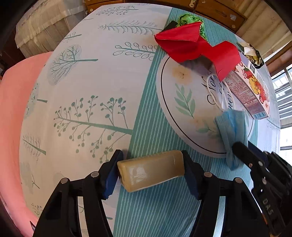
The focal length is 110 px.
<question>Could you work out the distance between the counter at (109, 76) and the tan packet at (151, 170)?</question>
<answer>The segment joining the counter at (109, 76) and the tan packet at (151, 170) has a length of 13.8 cm.</answer>
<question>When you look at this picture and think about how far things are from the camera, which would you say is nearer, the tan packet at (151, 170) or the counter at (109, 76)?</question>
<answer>Between the counter at (109, 76) and the tan packet at (151, 170), the nearer to the camera turns out to be the tan packet.</answer>
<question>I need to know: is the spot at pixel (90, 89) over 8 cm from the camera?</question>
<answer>Yes</answer>
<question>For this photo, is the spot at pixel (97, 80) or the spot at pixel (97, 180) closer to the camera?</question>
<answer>For the spot at pixel (97, 80) versus the spot at pixel (97, 180), closer to the camera is the spot at pixel (97, 180).</answer>
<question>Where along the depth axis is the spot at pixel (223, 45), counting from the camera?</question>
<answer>The distance from the camera to the spot at pixel (223, 45) is 11.3 cm.</answer>
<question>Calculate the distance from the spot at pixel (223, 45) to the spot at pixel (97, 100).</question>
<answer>Measured in 3D, the distance from the spot at pixel (223, 45) to the spot at pixel (97, 100) is 21.2 cm.</answer>
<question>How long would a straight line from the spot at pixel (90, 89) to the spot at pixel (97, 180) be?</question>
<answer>The vector from the spot at pixel (90, 89) to the spot at pixel (97, 180) has a length of 12.7 cm.</answer>
